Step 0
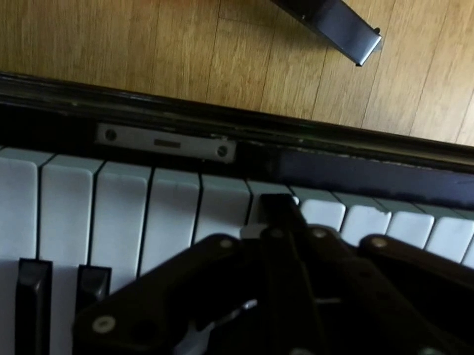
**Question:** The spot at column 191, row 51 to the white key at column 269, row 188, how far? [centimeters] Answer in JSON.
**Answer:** {"value_cm": 73.9}

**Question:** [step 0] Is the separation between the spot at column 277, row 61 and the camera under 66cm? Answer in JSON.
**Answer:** {"value": false}

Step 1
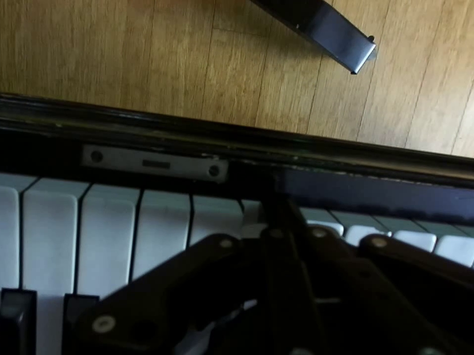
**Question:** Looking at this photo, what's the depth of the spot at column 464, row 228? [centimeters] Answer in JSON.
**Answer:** {"value_cm": 19.8}

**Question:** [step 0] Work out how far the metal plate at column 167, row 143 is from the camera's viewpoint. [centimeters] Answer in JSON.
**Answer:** {"value_cm": 17.6}

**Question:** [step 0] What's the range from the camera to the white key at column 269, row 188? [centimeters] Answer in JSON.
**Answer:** {"value_cm": 18.1}

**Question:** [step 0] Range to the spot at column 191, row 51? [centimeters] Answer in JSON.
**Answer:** {"value_cm": 84.4}

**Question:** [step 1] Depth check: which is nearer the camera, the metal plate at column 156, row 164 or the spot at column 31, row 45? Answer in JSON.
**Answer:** {"value": "metal plate at column 156, row 164"}

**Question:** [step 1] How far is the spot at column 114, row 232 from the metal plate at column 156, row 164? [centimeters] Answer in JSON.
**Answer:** {"value_cm": 3.7}

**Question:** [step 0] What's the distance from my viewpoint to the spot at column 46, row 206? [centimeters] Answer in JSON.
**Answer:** {"value_cm": 15.6}

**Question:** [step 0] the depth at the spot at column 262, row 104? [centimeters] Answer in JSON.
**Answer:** {"value_cm": 89.8}

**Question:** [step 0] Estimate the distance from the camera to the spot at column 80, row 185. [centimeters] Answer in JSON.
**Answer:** {"value_cm": 15.5}

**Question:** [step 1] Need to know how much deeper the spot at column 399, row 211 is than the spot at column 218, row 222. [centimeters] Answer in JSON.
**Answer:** {"value_cm": 3.5}

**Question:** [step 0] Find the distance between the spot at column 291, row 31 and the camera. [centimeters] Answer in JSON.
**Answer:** {"value_cm": 85.4}

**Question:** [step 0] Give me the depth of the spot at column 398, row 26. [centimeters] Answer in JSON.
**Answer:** {"value_cm": 88.3}

